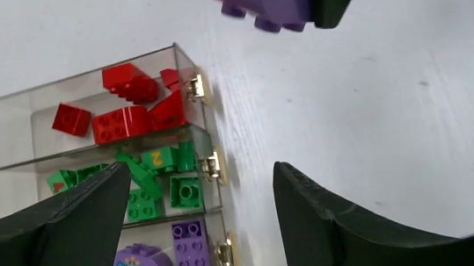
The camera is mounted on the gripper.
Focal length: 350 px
Input: Which way should the gripper drift, left or right, to bump into the green brick @ 61,180?
Output: Left
Input: From the camera's view, to catch the green lego @ 185,188 before it topples sideways into the green brick @ 61,180, put the support on its left or right side?
Output: Left
